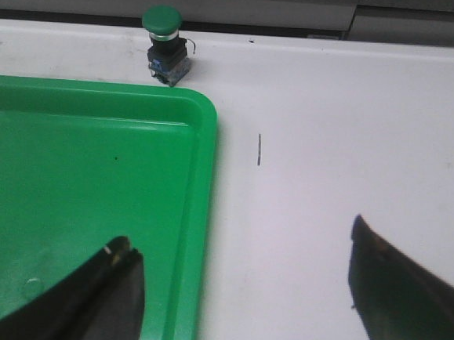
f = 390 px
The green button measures 1.4in across.
